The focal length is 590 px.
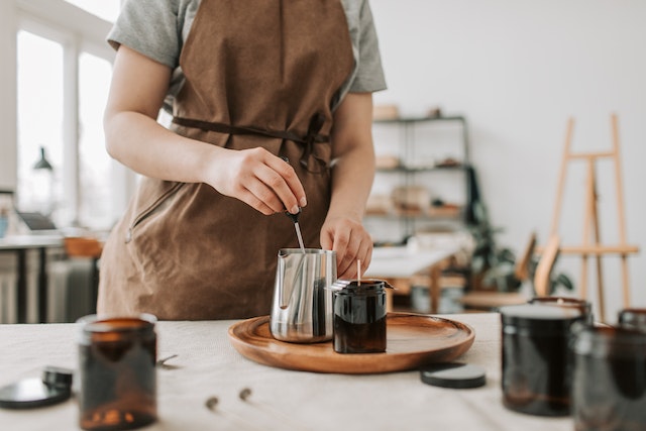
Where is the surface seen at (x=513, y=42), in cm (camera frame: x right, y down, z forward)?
(177, -161, 546)

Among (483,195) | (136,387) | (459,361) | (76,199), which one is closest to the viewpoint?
(136,387)

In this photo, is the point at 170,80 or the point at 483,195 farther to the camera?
the point at 483,195

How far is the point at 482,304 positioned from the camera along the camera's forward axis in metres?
3.81

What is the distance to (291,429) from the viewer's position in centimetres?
49

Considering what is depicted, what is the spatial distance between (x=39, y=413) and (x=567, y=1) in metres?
5.81

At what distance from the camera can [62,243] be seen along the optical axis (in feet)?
10.6

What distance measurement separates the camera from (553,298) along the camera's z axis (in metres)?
0.65

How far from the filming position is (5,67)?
3.55 meters

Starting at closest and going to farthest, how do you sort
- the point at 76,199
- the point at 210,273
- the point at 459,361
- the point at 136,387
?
the point at 136,387 < the point at 459,361 < the point at 210,273 < the point at 76,199

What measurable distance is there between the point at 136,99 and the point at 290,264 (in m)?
0.48

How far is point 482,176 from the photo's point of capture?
5.51 m

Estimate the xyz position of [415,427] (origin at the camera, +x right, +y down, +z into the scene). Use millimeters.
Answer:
(78, 179, 497)

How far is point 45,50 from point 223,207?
3801 mm

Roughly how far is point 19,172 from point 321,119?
3.34 metres

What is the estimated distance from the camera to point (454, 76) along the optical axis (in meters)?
5.59

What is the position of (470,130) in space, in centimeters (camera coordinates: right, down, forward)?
(140, -80, 554)

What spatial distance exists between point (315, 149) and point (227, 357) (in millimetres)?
533

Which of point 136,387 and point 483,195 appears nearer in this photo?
point 136,387

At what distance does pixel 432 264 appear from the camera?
2.88 metres

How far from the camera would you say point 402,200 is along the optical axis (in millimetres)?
5512

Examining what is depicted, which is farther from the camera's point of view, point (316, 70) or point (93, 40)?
point (93, 40)

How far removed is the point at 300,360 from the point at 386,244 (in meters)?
3.43
